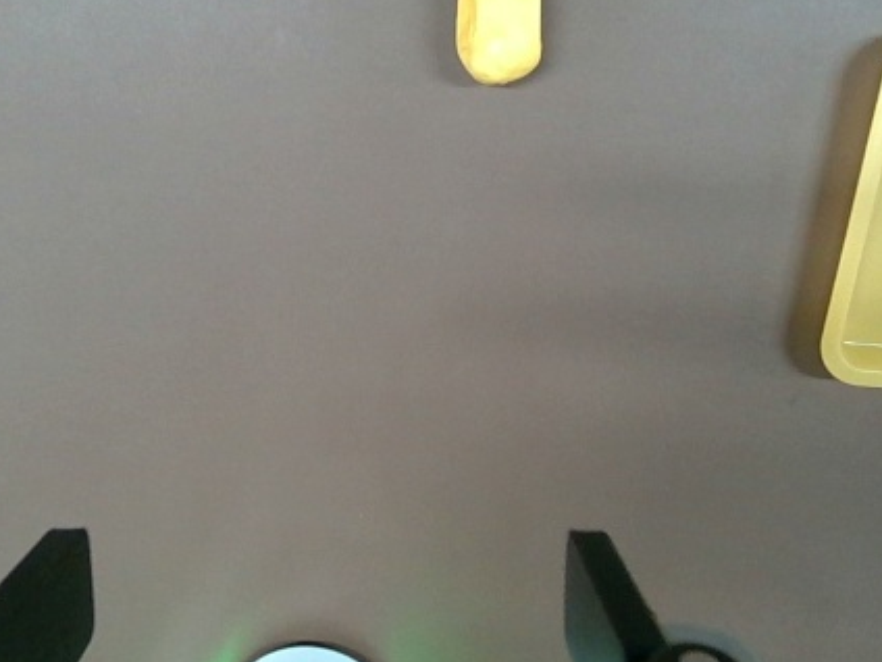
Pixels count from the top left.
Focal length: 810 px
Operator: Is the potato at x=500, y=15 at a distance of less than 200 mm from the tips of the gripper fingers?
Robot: No.
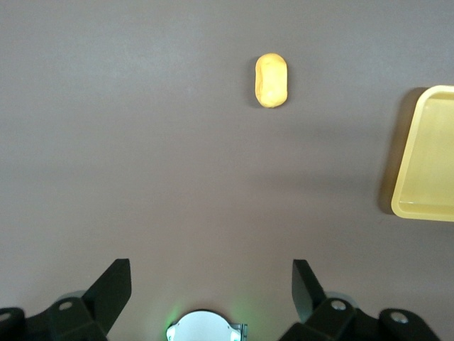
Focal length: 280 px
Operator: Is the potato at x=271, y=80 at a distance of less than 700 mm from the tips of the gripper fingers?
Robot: Yes.
